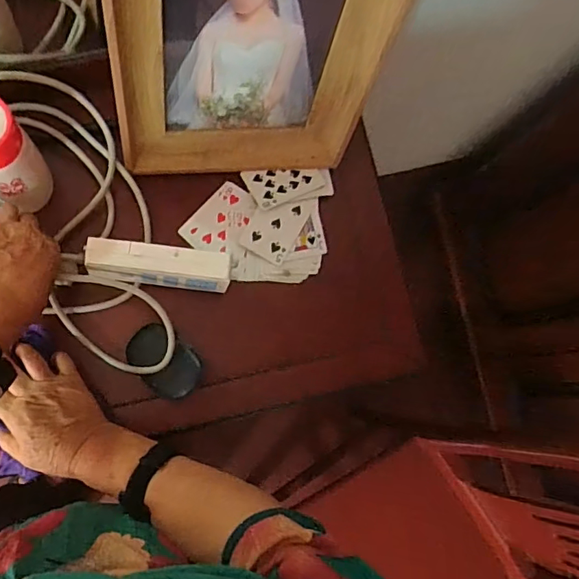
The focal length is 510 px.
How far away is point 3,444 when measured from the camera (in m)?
0.471

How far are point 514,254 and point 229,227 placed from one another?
0.800 m

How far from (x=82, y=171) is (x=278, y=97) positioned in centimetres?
22.9

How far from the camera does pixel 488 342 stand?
4.287 ft

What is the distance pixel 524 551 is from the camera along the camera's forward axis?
2.961 ft

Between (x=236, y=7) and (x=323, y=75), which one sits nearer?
(x=236, y=7)

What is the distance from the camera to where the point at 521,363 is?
120.4 cm

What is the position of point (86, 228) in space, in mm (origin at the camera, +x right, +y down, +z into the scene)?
(-239, -69, 568)

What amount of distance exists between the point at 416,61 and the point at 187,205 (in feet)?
2.889

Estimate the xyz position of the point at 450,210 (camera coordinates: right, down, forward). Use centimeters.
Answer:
(36.7, -17.8, 138.5)

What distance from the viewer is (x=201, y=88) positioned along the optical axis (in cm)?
52.8

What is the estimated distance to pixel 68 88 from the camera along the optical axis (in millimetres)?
538

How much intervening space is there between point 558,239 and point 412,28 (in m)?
0.564

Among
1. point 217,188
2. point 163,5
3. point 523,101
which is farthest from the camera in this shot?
point 523,101

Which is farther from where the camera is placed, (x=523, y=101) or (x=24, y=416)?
(x=523, y=101)

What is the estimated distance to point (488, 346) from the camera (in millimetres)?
1303

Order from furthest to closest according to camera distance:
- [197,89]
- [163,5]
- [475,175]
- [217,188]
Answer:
[475,175] → [217,188] → [197,89] → [163,5]

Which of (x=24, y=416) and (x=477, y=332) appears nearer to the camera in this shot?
(x=24, y=416)

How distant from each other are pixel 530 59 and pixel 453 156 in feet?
0.837

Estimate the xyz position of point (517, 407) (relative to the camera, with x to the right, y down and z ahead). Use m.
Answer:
(0.487, 0.275, 1.245)

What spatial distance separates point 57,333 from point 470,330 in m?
1.070

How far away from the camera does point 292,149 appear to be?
0.620 meters

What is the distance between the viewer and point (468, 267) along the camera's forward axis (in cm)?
135.3
